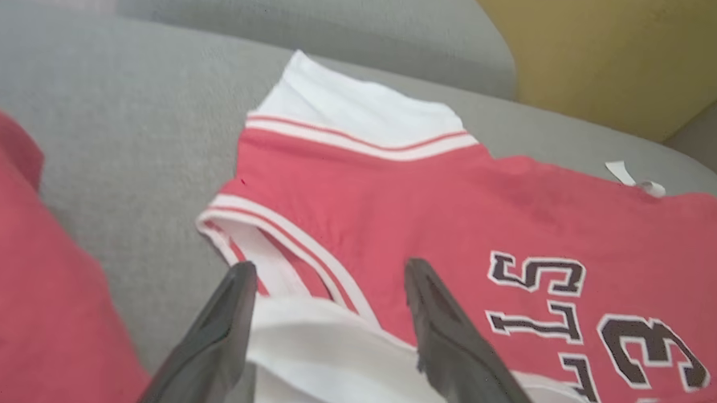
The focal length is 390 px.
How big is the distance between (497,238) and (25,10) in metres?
0.32

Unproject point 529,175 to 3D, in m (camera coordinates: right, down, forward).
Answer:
(0.116, -0.017, 0.279)

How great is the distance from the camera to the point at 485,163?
27.4 cm

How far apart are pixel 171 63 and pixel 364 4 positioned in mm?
331

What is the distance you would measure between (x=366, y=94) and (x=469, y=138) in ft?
0.27

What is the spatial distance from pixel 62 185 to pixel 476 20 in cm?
65.1

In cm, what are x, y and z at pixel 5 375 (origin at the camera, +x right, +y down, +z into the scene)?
(-7.3, 3.6, 7.1)

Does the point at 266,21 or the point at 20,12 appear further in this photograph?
the point at 266,21

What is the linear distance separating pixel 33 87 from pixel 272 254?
15.3cm

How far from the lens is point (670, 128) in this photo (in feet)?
2.41

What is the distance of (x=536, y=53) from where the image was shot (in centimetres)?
67.6

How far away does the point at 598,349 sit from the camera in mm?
217

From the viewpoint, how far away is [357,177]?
228mm

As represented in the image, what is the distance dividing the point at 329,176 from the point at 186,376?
161mm

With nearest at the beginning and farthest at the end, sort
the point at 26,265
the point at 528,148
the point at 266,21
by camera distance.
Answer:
the point at 26,265
the point at 528,148
the point at 266,21

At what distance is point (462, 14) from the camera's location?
63.1cm

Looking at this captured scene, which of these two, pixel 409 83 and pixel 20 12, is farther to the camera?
pixel 409 83

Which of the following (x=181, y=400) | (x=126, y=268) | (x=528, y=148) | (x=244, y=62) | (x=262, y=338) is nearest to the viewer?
(x=181, y=400)

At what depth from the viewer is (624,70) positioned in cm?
60.2

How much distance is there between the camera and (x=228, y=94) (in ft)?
0.80

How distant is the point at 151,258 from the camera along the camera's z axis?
15.3 centimetres

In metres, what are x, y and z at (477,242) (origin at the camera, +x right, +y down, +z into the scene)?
(0.068, 0.024, 0.229)

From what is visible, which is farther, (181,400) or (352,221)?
(352,221)
